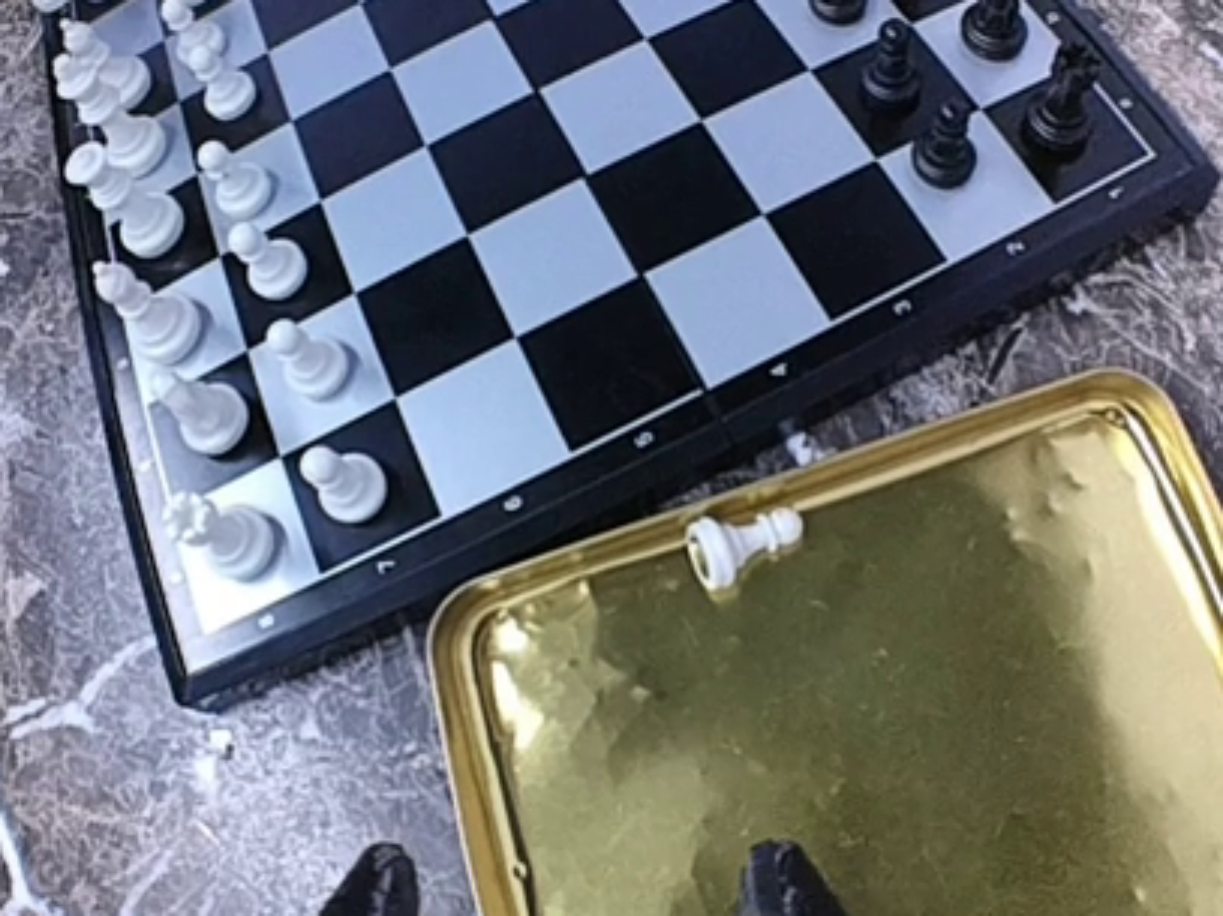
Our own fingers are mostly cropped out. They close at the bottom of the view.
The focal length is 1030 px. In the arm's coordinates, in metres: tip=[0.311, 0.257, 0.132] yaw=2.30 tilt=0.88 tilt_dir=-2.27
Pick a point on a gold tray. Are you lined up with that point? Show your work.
Gold tray: at (1008, 698)
Where the gripper would land if lowered vertically: (680, 841)
Gap right in the image: about 0.071 m
Gap up in the image: about 0.026 m
Image right, in the arm's axes = (cos(yaw), sin(yaw)) = (cos(2.30), sin(2.30)) = (-0.666, 0.746)
Image up, in the arm's axes = (-sin(yaw), cos(yaw)) = (-0.746, -0.666)
Move = gap right * image right + gap up * image up = 0.071 * (-0.666, 0.746) + 0.026 * (-0.746, -0.666) = (-0.067, 0.036) m
New position = tip + move = (0.311, 0.257) + (-0.067, 0.036) = (0.244, 0.293) m
Length of the move = sqrt((-0.067)^2 + 0.036^2) = 0.076 m
Lined up (within 0.02 m)? 0.076 >= 0.02, so no
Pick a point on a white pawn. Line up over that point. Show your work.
White pawn: at (353, 488)
Where the gripper would land if lowered vertically: (680, 841)
Gap right in the image: about -0.067 m
Gap up in the image: about 0.076 m
Image right, in the arm's axes = (cos(yaw), sin(yaw)) = (cos(2.30), sin(2.30)) = (-0.666, 0.746)
Image up, in the arm's axes = (-sin(yaw), cos(yaw)) = (-0.746, -0.666)
Move = gap right * image right + gap up * image up = -0.067 * (-0.666, 0.746) + 0.076 * (-0.746, -0.666) = (-0.012, -0.101) m
New position = tip + move = (0.311, 0.257) + (-0.012, -0.101) = (0.299, 0.156) m
Length of the move = sqrt((-0.012)^2 + (-0.101)^2) = 0.102 m
Already lined up (within 0.02 m)? 0.102 >= 0.02, so no
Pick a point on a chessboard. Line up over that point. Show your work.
Chessboard: at (620, 187)
Where the gripper would land if lowered vertically: (680, 841)
Gap right in the image: about -0.008 m
Gap up in the image: about 0.150 m
Image right, in the arm's axes = (cos(yaw), sin(yaw)) = (cos(2.30), sin(2.30)) = (-0.666, 0.746)
Image up, in the arm's axes = (-sin(yaw), cos(yaw)) = (-0.746, -0.666)
Move = gap right * image right + gap up * image up = -0.008 * (-0.666, 0.746) + 0.150 * (-0.746, -0.666) = (-0.107, -0.106) m
New position = tip + move = (0.311, 0.257) + (-0.107, -0.106) = (0.204, 0.151) m
Length of the move = sqrt((-0.107)^2 + (-0.106)^2) = 0.151 m
Already lined up (within 0.02 m)? 0.151 >= 0.02, so no
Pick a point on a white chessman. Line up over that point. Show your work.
White chessman: at (166, 322)
Where the gripper would land if lowered vertically: (680, 841)
Gap right in the image: about -0.124 m
Gap up in the image: about 0.123 m
Image right, in the arm's axes = (cos(yaw), sin(yaw)) = (cos(2.30), sin(2.30)) = (-0.666, 0.746)
Image up, in the arm's axes = (-sin(yaw), cos(yaw)) = (-0.746, -0.666)
Move = gap right * image right + gap up * image up = -0.124 * (-0.666, 0.746) + 0.123 * (-0.746, -0.666) = (-0.009, -0.174) m
New position = tip + move = (0.311, 0.257) + (-0.009, -0.174) = (0.302, 0.083) m
Length of the move = sqrt((-0.009)^2 + (-0.174)^2) = 0.174 m
Already lined up (within 0.02 m)? 0.174 >= 0.02, so no
